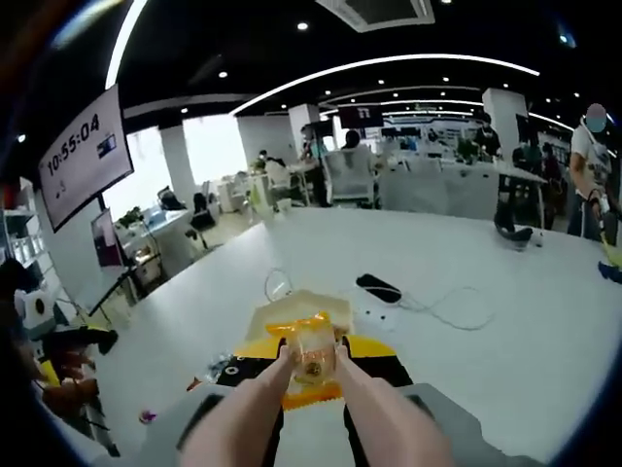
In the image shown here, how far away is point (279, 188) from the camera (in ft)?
11.66

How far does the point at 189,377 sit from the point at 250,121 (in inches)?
244.41

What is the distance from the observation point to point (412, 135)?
16.817 feet

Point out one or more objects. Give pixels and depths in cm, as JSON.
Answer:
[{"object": "container", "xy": [296, 309], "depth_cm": 41.7}, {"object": "yellow packaged snack", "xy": [311, 352], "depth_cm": 10.2}]

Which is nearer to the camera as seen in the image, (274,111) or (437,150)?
(437,150)

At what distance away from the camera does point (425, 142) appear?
4990 millimetres

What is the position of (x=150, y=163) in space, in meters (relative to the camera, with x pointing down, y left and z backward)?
(-1.719, 3.650, -3.225)

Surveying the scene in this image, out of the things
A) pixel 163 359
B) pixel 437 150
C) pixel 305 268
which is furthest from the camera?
pixel 437 150

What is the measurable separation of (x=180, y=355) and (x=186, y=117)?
548.3 cm

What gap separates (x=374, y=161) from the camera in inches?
82.47

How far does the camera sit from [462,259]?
0.46 meters

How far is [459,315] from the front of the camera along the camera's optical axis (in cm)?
31.2

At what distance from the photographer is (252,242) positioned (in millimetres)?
807

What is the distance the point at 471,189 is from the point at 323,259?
2.08 metres

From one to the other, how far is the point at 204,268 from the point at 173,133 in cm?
485.1

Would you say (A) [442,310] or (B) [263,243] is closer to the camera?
(A) [442,310]

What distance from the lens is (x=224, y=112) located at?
4.41m

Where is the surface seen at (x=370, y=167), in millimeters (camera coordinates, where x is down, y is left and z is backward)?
(-775, -585, -2015)
